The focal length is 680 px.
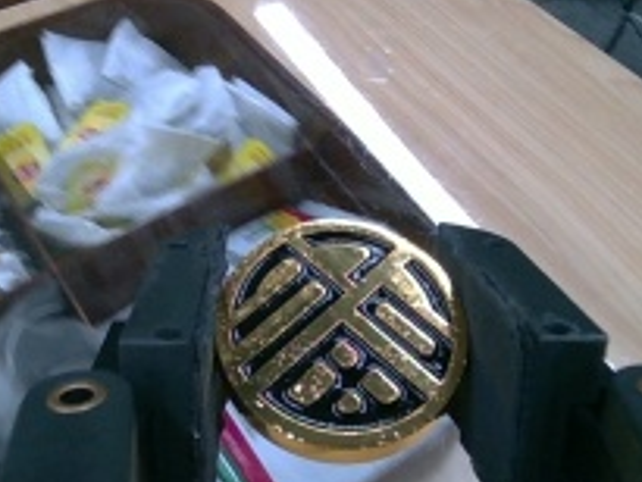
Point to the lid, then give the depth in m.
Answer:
[577, 136], 0.385 m

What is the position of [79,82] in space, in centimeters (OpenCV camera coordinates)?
(-11.2, -7.3, 30.6)

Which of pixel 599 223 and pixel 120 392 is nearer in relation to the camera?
pixel 120 392

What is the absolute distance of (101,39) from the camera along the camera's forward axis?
1.074 ft

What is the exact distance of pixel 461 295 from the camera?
92mm

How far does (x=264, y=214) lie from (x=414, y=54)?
0.577 feet

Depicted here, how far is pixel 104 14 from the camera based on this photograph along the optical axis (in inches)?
12.76

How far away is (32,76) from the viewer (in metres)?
0.31

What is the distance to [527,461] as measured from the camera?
0.08 meters

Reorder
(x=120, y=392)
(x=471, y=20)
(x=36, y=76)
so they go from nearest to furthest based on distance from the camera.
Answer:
1. (x=120, y=392)
2. (x=36, y=76)
3. (x=471, y=20)

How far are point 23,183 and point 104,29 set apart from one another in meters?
0.09

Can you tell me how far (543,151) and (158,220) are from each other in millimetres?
220

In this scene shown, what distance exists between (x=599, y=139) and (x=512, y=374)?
343mm

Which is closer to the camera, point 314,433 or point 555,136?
point 314,433

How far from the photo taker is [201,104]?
0.30 meters

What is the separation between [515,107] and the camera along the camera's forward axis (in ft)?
1.29

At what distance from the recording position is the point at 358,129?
37.2cm

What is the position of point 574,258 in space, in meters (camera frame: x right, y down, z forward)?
(0.120, 0.008, 0.334)
